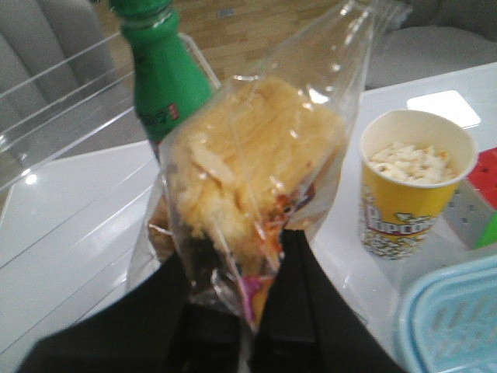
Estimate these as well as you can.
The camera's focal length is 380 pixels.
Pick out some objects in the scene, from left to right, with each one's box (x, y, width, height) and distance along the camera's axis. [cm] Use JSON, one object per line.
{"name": "green bottle", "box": [110, 0, 102, 157], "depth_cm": 28.8}
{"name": "yellow popcorn cup", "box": [360, 110, 118, 150], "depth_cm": 44.3}
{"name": "light blue plastic basket", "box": [398, 256, 99, 117], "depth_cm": 34.2}
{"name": "red and green box", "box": [444, 148, 53, 101], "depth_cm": 48.9}

